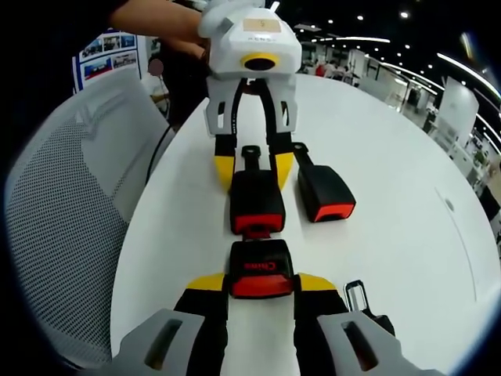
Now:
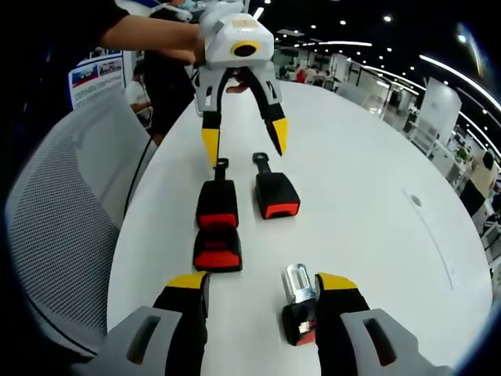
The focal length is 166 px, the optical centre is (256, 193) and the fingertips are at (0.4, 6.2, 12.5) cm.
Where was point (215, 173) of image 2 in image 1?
[245, 162]
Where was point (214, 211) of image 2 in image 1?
[254, 210]
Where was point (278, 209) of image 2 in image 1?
[330, 211]
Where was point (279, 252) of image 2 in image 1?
[332, 263]
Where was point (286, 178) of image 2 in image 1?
[334, 172]
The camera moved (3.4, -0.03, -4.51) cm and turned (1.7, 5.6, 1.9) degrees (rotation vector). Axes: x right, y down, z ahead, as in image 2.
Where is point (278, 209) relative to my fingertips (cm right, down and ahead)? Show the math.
Match in image 1: (330, 211)
Lens distortion: too large to triangulate
Depth by eye ~ 21.2 cm
Right of the camera = (x - centre x) * depth / focal length = (278 - 256) * 21.2 / 166 = 2.8 cm
Down from the camera = (y - centre y) * depth / focal length = (209 - 193) * 21.2 / 166 = 2.0 cm
Offset = (right, down, depth) - fingertips = (2.8, 2.0, 21.2) - (0.4, 6.2, 12.5) = (2.4, -4.2, 8.7) cm
If I closed now, would that point be between the fingertips? no
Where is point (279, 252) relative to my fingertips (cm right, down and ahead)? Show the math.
Match in image 1: (332, 263)
Lens distortion: too large to triangulate
Depth by eye ~ 19.2 cm
Right of the camera ~ 2.8 cm
Down from the camera ~ 7.2 cm
Offset = (right, down, depth) - fingertips = (2.8, 7.2, 19.2) - (0.4, 6.2, 12.5) = (2.4, 1.0, 6.7) cm
If I closed now, would that point be between the fingertips? no
